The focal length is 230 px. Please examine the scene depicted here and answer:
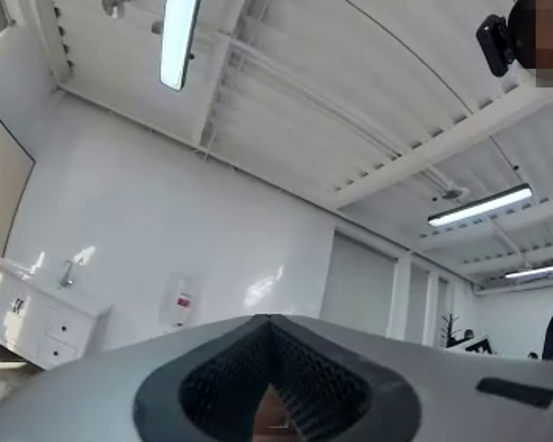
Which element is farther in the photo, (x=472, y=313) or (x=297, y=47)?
(x=472, y=313)

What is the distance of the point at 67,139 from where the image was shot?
2094 mm

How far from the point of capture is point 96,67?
1949mm

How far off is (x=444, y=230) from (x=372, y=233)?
122.8cm

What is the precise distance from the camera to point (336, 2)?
3.617 ft

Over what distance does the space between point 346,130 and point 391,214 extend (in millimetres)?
1820

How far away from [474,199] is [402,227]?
1280 millimetres

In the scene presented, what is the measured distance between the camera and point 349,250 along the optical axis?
11.919 feet

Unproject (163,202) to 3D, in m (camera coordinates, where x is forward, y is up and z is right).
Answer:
(2.474, 0.200, -1.272)

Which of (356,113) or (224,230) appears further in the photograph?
(224,230)

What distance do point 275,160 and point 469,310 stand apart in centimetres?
578.7

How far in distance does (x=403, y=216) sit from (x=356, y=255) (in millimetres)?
947

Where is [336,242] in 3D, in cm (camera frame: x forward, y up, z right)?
(355.2, -34.0, 91.8)

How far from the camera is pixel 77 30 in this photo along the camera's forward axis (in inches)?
58.38

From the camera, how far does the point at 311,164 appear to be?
278.3cm

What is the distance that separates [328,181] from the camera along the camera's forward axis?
302.1 centimetres

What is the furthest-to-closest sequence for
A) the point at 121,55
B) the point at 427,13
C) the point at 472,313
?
1. the point at 472,313
2. the point at 121,55
3. the point at 427,13

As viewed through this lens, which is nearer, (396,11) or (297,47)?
(396,11)

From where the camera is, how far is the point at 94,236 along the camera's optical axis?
2073 mm

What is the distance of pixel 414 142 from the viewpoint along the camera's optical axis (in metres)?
2.02

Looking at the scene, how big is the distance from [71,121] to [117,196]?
3.969ft

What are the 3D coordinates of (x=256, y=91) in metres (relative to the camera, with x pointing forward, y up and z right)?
(1.945, 1.178, -0.172)

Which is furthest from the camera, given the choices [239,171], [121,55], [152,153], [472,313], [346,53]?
[472,313]
